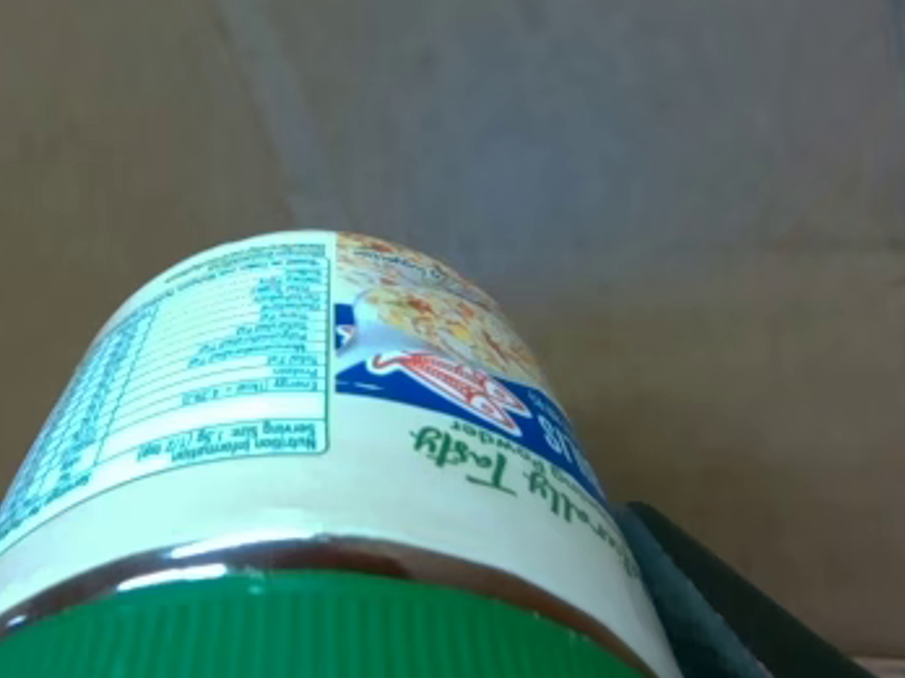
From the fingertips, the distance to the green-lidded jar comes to 3.2 cm.
